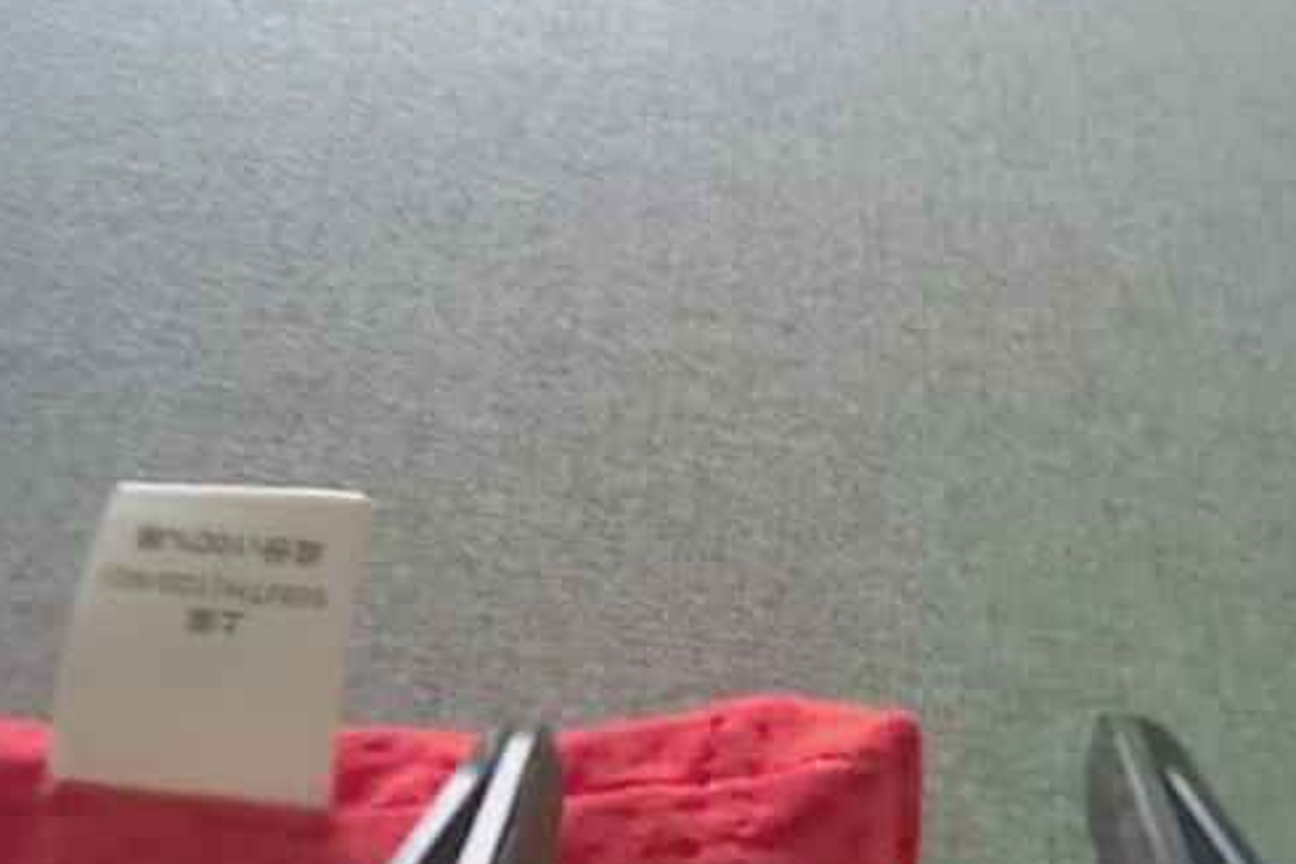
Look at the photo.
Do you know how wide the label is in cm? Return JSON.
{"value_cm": 2.8}
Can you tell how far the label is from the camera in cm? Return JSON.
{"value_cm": 13.1}
